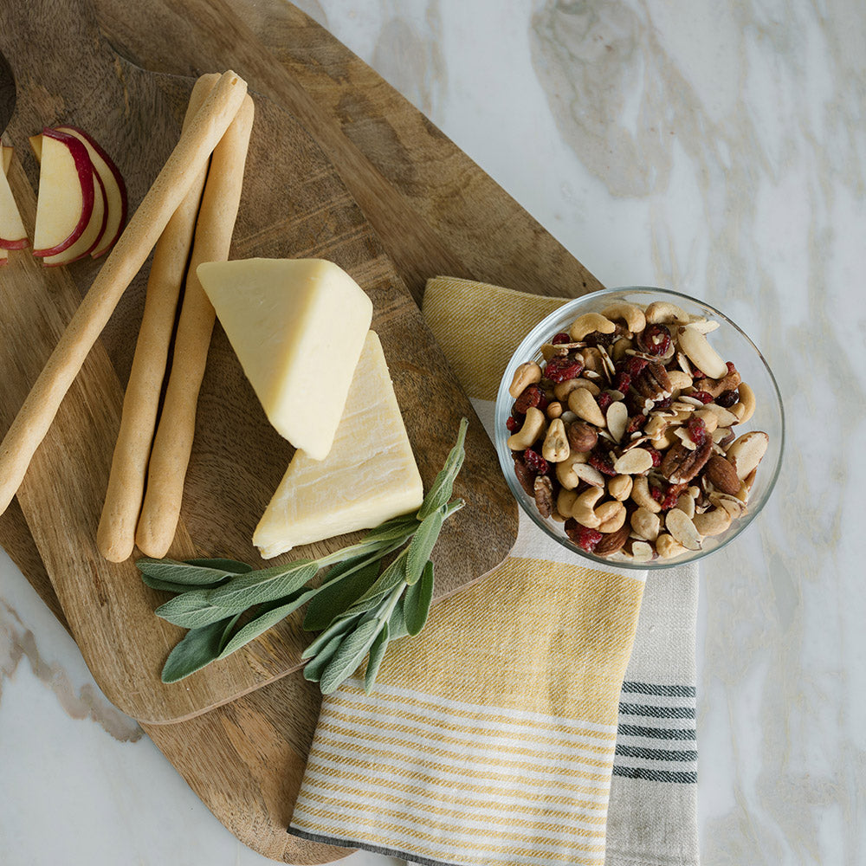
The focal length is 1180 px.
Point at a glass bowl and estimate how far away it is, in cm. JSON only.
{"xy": [723, 345], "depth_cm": 54.1}
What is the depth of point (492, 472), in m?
0.52
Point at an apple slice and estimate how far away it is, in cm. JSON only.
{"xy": [107, 185], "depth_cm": 53.6}
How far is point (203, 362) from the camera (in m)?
0.52
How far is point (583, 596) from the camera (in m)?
0.53
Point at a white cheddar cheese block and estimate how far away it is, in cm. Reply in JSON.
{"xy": [348, 469], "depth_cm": 49.6}
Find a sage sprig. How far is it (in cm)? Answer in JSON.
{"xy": [333, 603], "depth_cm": 50.7}
